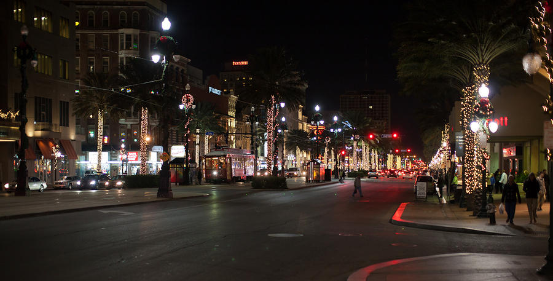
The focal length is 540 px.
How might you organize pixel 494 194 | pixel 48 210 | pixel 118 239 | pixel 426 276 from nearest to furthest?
pixel 426 276 → pixel 118 239 → pixel 48 210 → pixel 494 194

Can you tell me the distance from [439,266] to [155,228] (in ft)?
30.7

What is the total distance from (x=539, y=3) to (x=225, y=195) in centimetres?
2960

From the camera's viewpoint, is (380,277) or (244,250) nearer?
(380,277)

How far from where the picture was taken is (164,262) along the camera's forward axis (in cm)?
1082

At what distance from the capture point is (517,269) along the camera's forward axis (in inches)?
403

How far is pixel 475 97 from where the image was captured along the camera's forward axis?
1001 inches

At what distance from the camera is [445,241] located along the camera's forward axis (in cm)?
1541

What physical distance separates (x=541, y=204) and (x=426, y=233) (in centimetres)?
1067

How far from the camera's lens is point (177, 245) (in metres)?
13.3

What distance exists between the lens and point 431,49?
27281 mm

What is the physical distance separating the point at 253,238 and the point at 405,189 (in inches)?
1580

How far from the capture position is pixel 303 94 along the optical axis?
184 ft

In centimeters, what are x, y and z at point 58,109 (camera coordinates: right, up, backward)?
(-2208, 311, -5453)

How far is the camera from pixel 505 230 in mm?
17844

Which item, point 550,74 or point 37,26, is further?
point 37,26

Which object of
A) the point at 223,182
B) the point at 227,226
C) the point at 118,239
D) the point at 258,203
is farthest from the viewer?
the point at 223,182

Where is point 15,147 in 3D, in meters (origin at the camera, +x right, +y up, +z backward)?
(-23.79, -0.67, -49.06)

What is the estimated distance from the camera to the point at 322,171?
71375 millimetres

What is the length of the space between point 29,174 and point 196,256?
152ft

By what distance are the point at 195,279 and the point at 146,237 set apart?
5.72 m

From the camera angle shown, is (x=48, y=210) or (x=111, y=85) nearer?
(x=48, y=210)

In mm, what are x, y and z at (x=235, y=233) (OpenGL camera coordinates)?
(-1239, -2771, -16062)
